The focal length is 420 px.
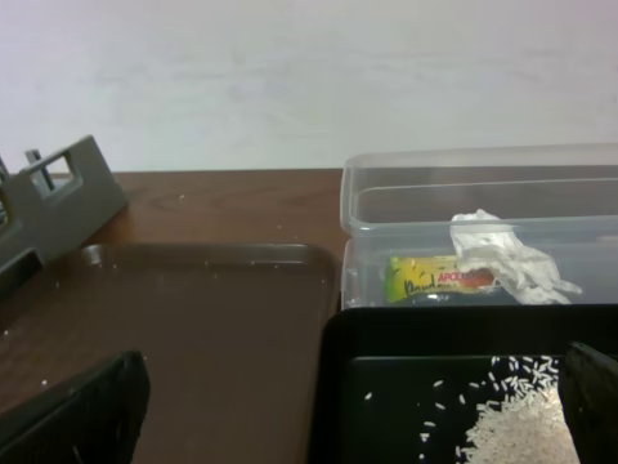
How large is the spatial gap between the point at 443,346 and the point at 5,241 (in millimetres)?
400

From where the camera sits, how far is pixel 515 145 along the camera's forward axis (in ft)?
1.817

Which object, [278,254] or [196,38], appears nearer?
[278,254]

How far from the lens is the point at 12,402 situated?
31.1cm

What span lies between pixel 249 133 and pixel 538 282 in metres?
0.443

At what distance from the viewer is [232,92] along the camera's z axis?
585mm

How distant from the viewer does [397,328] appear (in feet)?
0.965

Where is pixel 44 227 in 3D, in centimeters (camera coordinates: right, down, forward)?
(-27.0, -0.5, 45.1)

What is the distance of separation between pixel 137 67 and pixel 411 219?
441mm

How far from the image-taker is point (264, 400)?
0.942ft

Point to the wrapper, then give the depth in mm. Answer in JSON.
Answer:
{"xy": [433, 276], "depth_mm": 303}

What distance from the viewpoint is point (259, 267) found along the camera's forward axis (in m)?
0.422

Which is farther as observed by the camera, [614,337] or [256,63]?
[256,63]

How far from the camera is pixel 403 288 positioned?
1.017ft

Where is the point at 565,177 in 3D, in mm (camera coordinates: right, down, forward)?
(234, -50, 360)

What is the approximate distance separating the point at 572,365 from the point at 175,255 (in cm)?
40.7

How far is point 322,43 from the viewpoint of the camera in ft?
1.746

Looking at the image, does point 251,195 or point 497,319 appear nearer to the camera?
point 497,319
